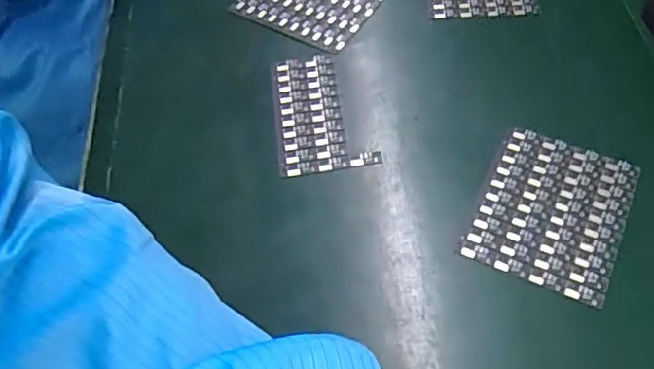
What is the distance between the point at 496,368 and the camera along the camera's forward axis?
29.7cm

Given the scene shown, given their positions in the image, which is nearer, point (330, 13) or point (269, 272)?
point (269, 272)

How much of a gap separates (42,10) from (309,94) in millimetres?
407

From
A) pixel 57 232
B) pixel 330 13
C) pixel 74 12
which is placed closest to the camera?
pixel 57 232

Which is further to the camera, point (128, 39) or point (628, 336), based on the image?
point (128, 39)

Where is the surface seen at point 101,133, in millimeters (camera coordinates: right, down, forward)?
(-151, -34, 423)

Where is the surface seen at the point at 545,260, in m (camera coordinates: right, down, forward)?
(0.122, 0.042, 0.323)

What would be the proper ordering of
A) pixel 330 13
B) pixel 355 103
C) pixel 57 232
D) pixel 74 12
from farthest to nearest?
pixel 74 12
pixel 330 13
pixel 355 103
pixel 57 232

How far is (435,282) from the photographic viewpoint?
32.5cm

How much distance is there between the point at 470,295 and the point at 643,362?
92 millimetres

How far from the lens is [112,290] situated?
271 millimetres

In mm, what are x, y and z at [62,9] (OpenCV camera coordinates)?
(-278, -187, 668)

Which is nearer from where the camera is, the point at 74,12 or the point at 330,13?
the point at 330,13

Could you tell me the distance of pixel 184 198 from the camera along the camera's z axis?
0.389 meters

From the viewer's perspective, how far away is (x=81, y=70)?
2.305 feet

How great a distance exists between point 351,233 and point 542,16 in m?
0.224

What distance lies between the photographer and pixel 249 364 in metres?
0.239

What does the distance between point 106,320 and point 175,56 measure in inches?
9.66

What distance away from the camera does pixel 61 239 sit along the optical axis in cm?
28.4

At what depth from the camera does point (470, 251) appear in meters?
0.331

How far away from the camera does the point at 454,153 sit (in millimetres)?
369

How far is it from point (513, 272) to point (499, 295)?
0.054 feet

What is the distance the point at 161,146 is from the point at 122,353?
18.4cm
